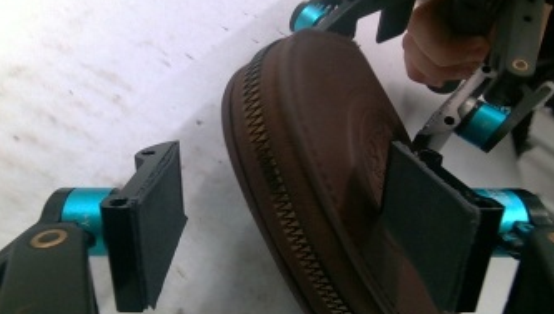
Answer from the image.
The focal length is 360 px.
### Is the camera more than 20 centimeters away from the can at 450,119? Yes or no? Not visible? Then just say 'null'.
null

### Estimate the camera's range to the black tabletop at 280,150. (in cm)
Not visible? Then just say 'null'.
null

